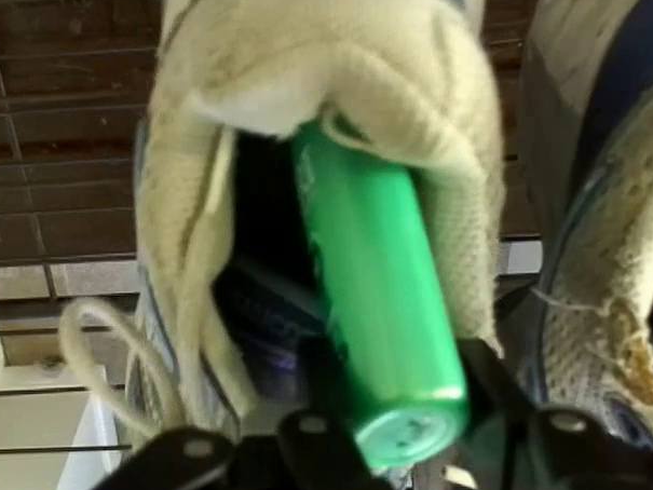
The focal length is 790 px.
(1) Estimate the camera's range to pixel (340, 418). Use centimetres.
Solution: Roughly 13.6 centimetres.
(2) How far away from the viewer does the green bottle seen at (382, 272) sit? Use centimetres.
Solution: Approximately 15.4 centimetres.
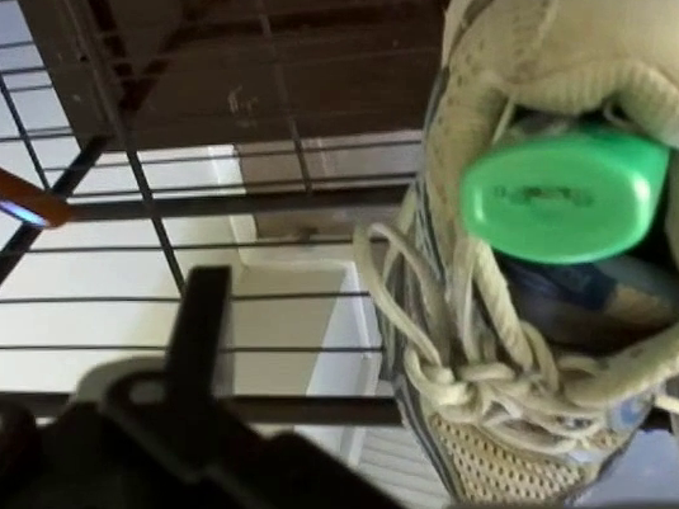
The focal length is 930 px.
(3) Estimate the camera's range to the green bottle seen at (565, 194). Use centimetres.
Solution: Roughly 19.5 centimetres.
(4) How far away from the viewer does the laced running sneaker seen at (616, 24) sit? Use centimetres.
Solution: Approximately 19.4 centimetres.
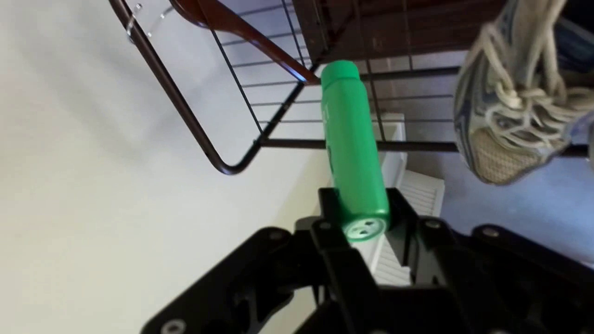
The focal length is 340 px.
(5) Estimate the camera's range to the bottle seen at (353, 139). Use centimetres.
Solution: Roughly 16.0 centimetres.
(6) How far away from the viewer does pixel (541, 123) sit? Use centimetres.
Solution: Approximately 26.3 centimetres.
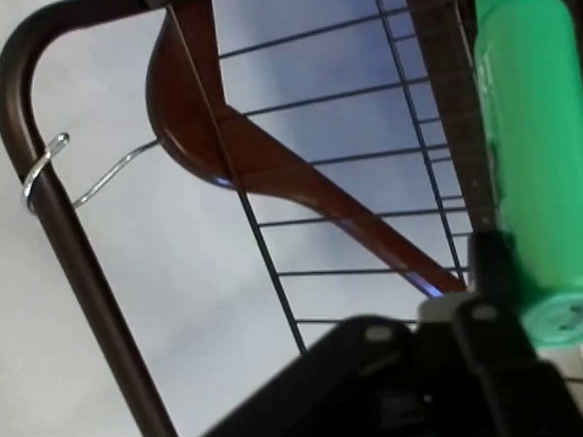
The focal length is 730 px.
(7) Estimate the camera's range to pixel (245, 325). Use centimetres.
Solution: Roughly 82.3 centimetres.
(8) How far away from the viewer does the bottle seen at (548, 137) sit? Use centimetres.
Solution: Approximately 15.3 centimetres.
